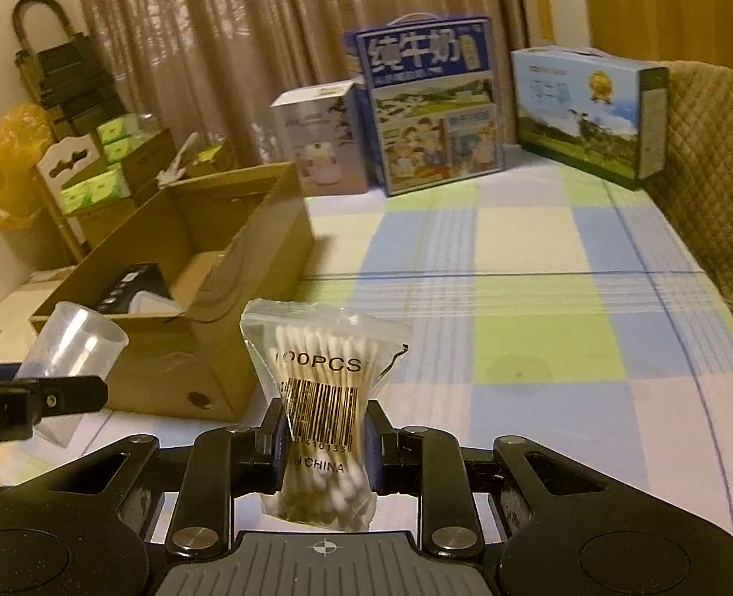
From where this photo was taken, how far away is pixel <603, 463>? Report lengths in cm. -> 29.1 cm.
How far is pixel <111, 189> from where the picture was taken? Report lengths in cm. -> 116.6 cm.
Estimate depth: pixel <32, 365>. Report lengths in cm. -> 17.2 cm.
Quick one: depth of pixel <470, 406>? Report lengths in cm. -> 36.6 cm.
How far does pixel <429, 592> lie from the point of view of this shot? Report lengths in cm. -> 4.7 cm.
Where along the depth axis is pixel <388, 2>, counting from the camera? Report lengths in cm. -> 140.6 cm.
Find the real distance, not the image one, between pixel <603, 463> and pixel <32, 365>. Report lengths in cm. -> 38.3 cm.
